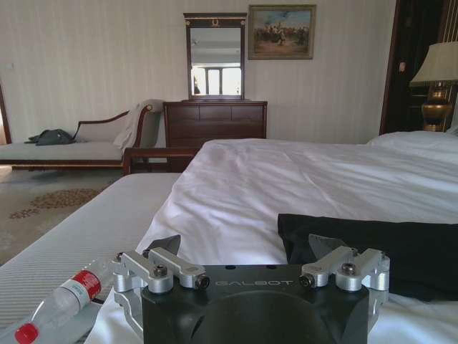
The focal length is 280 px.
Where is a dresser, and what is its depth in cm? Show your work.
Position in the image: (195, 122)
Edges: (164, 123), (265, 123)
Size in pixels = 265 - 164 = 101 px
Actual size ≈ 114.2 cm
Distance from the camera = focal length · actual size / size in pixels = 280 · 114.2 / 101 = 316.6 cm
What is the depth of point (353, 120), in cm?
367.5
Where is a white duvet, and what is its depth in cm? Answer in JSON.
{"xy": [223, 206], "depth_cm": 65.8}
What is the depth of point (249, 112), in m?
3.170
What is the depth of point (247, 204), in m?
0.671
